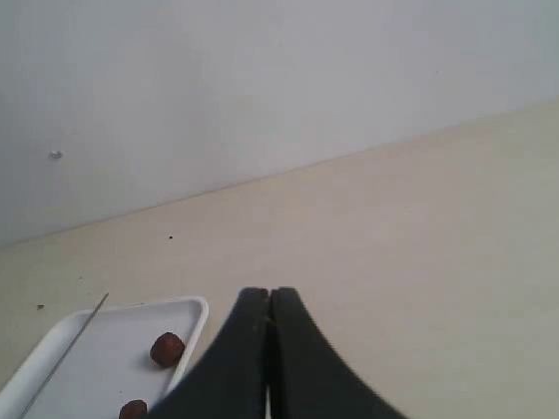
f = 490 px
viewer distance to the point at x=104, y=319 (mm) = 520
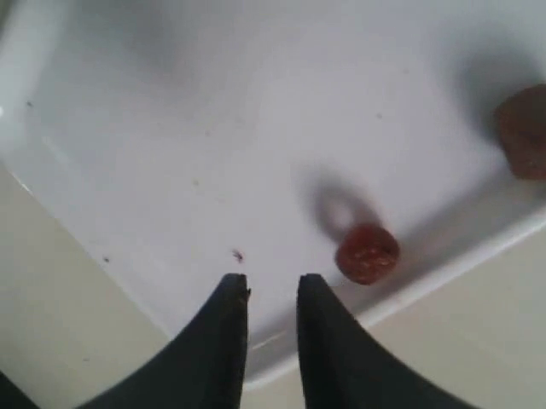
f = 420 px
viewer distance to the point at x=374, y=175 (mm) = 156
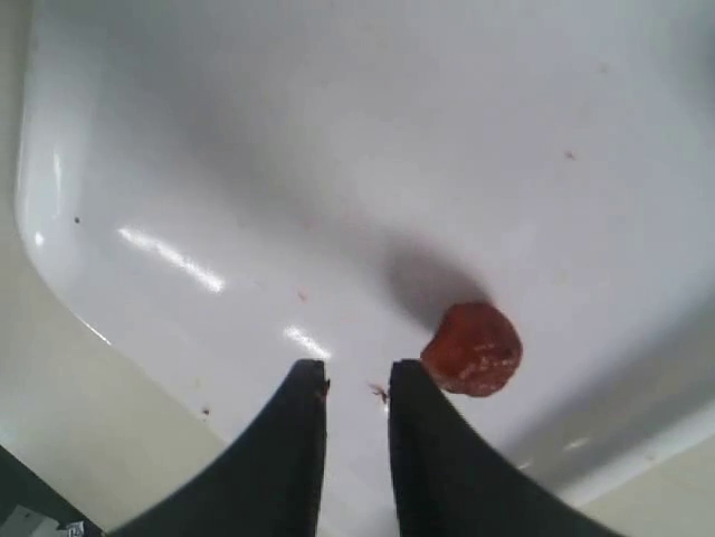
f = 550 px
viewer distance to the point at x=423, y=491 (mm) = 77
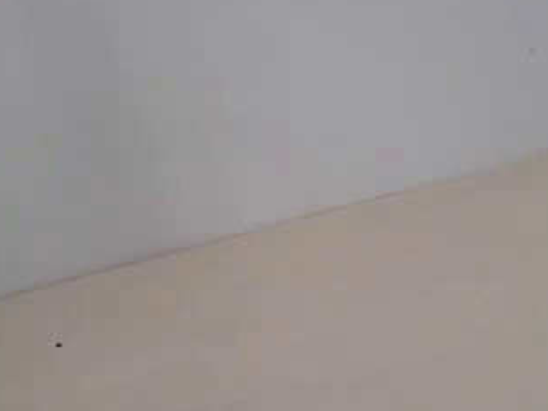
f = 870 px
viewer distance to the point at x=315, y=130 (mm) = 674
